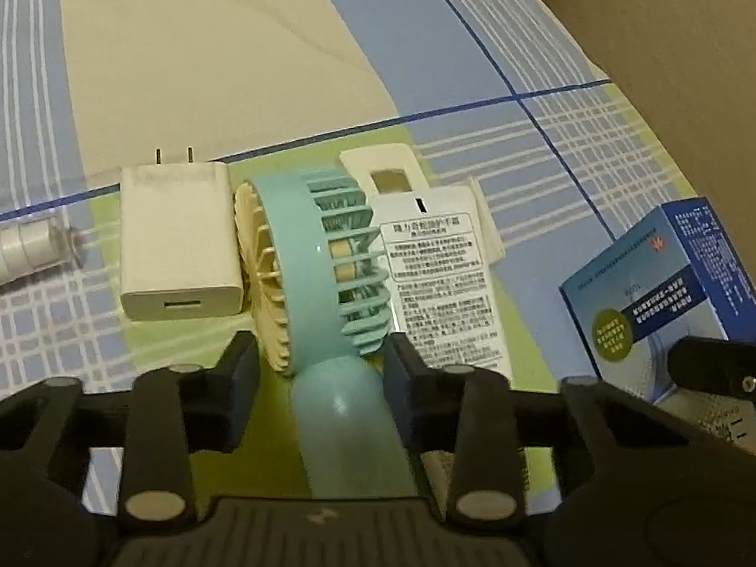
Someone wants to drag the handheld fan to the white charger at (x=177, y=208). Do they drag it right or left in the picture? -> Left.
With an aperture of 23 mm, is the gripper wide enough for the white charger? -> No.
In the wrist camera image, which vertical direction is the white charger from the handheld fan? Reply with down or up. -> Up.
